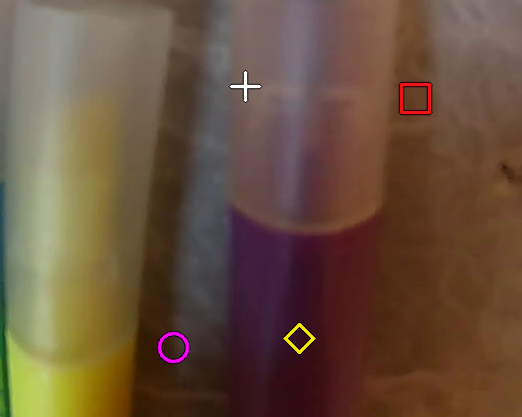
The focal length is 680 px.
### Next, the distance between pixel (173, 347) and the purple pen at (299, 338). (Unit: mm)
Around 21 mm.

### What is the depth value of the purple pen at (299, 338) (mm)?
It's 67 mm away.

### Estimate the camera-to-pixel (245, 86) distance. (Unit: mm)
I'd estimate 63 mm.

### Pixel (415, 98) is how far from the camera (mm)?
Roughly 68 mm.

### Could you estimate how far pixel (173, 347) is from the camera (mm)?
Somewhere near 81 mm.

